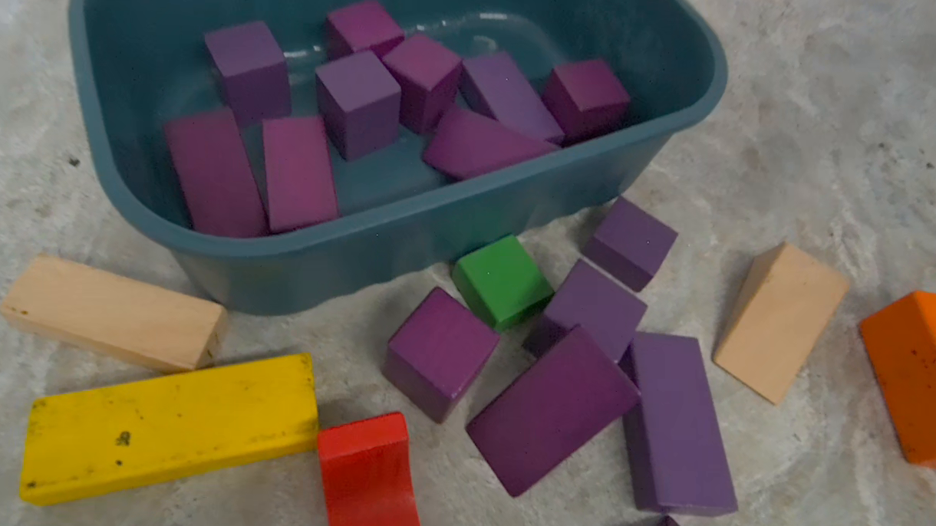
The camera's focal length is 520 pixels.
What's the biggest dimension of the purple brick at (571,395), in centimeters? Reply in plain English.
The estimate for the length of the purple brick at (571,395) is 5.6 cm.
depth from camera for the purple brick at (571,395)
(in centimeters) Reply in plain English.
From the viewpoint of this photo, the purple brick at (571,395) is 17.1 cm away.
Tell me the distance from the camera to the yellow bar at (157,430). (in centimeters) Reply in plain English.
Looking through the camera, the yellow bar at (157,430) is about 16.5 cm away.
